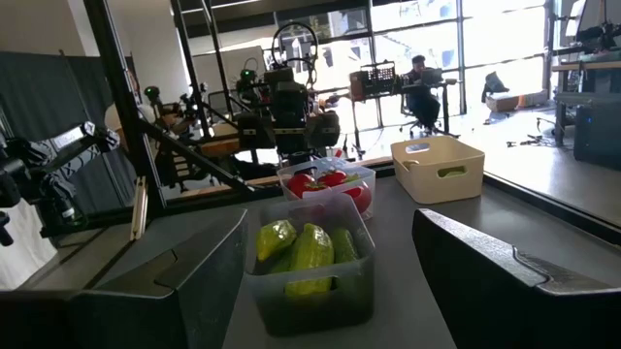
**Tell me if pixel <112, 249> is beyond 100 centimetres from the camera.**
No.

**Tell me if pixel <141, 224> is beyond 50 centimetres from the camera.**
Yes.

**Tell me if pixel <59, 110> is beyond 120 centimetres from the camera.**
Yes.

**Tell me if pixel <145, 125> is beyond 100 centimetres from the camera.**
No.

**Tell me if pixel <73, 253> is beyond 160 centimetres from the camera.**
No.

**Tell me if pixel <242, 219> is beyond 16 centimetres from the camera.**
No.

